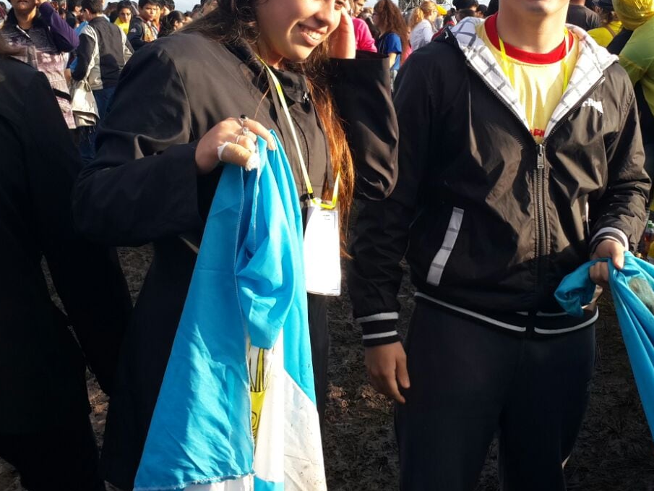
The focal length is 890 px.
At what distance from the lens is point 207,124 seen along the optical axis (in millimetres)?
1805

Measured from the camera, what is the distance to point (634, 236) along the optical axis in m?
2.29

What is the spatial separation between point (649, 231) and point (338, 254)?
15.7 feet

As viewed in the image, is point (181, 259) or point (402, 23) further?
point (402, 23)

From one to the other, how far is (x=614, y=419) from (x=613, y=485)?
62 cm

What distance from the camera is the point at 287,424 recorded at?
179 centimetres

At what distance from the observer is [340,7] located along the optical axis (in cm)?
201

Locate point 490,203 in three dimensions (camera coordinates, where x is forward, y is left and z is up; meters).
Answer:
(2.15, -0.40, 0.10)

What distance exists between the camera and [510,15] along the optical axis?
2.24 metres

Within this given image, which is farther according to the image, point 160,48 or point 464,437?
point 464,437

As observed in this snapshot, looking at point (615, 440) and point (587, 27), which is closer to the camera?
point (615, 440)

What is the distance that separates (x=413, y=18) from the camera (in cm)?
1128

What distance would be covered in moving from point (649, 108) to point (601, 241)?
12.1ft

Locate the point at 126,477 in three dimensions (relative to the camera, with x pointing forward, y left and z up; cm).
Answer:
(188, 41, -48)

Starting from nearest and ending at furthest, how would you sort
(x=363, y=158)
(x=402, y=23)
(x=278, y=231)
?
(x=278, y=231)
(x=363, y=158)
(x=402, y=23)

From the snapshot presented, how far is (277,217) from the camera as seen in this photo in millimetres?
1700

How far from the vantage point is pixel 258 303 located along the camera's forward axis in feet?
5.41

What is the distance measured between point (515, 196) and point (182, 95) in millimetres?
880

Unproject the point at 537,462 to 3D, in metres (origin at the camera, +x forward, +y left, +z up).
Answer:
(2.29, -0.54, -0.56)

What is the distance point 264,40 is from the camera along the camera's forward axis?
77.6 inches

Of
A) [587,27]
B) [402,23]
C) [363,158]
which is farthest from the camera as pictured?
[402,23]

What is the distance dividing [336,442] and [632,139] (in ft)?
7.24

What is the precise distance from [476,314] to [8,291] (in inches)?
44.0
